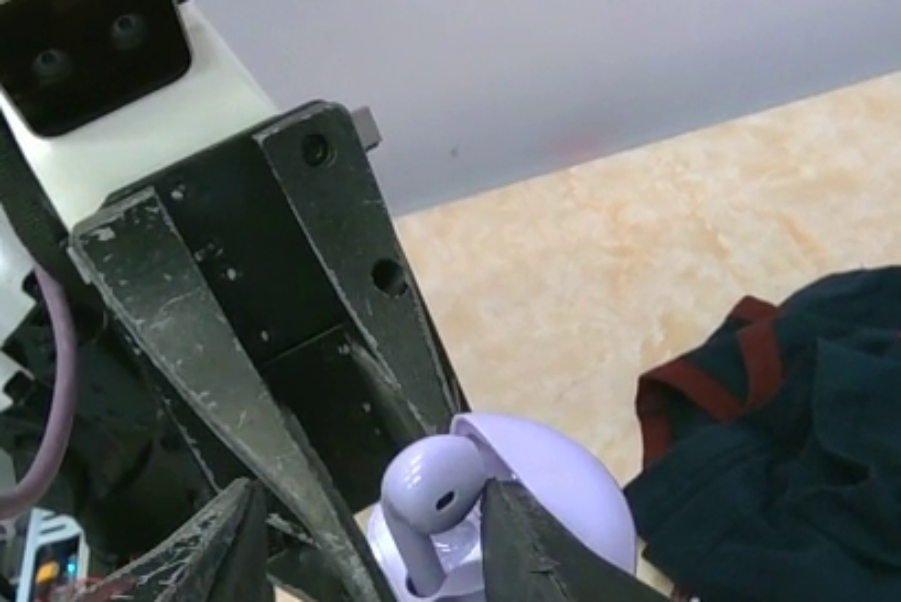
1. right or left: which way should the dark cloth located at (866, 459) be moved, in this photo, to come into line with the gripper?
Left.
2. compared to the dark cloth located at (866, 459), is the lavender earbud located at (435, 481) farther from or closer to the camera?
Closer.
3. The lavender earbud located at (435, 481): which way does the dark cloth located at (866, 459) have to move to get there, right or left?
Left.
